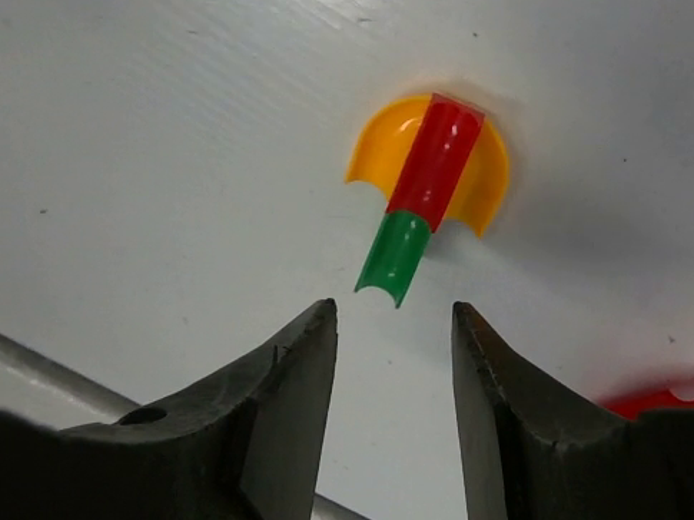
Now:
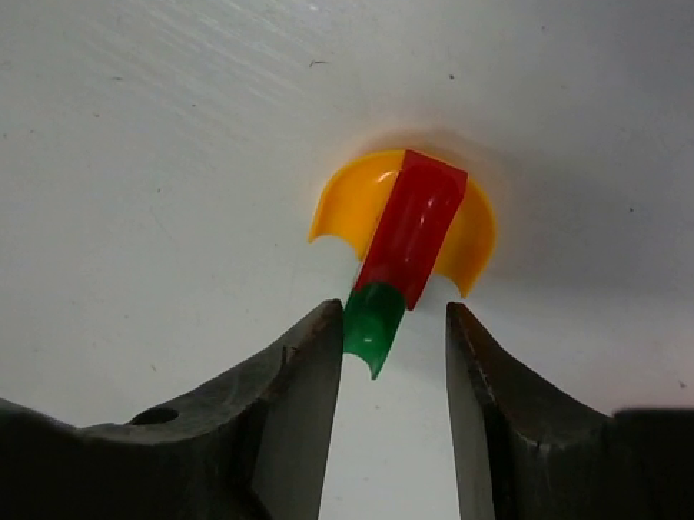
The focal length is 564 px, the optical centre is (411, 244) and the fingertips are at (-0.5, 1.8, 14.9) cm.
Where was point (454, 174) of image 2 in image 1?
[473, 113]
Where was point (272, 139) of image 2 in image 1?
[319, 88]
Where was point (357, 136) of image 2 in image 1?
[391, 86]
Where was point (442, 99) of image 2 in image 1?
[466, 54]
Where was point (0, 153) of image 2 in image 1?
[81, 102]
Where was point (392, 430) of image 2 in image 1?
[401, 388]
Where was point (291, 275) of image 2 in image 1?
[323, 222]
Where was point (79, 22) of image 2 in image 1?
out of view
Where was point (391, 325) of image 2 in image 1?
[413, 260]
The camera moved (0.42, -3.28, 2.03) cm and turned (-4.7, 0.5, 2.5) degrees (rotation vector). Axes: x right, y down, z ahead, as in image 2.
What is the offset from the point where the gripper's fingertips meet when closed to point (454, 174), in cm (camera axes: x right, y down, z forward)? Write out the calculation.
In image 1: (473, 113)
Lens distortion: small
Corrected for the turn = (473, 113) rotated by (4.7, -0.5, -2.5) degrees = (462, 61)
Disparity in y = 61 - 174 = -113 px
Pixels from centre = 61 - 244 = -183 px
Depth = (focal length · move down - pixels from centre · move ahead) / disparity = (564 · (-3.28) - (-183) · 2.03) / (-113) = (-1849.92 - (-371.49)) / (-113) = -1478.43 / (-113) = 13.1 cm
Right of the camera = (x - centre x) · depth / focal length = (454 - 411) · 13.1 / 564 = 1.0 cm
Down from the camera = (y - centre y) · depth / focal length = (174 - 244) · 13.1 / 564 = -1.6 cm
Offset = (right, down, depth) - fingertips = (1.0, -1.6, 13.1) - (-0.5, 1.8, 14.9) = (1.5, -3.4, -1.8) cm
Between the fingers? no
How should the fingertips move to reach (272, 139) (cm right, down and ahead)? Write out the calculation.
In image 1: (319, 88)
Lens distortion: small
Corrected for the turn = (319, 88) rotated by (4.7, -0.5, -2.5) degrees = (303, 41)
Disparity in y = 41 - 139 = -98 px
Pixels from centre = 41 - 244 = -203 px
Depth = (focal length · move down - pixels from centre · move ahead) / disparity = (564 · (-3.28) - (-203) · 2.03) / (-98) = (-1849.92 - (-412.09)) / (-98) = -1437.83 / (-98) = 14.7 cm
Right of the camera = (x - centre x) · depth / focal length = (272 - 411) · 14.7 / 564 = -3.6 cm
Down from the camera = (y - centre y) · depth / focal length = (139 - 244) · 14.7 / 564 = -2.7 cm
Offset = (right, down, depth) - fingertips = (-3.6, -2.7, 14.7) - (-0.5, 1.8, 14.9) = (-3.1, -4.5, -0.2) cm
Between the fingers? no
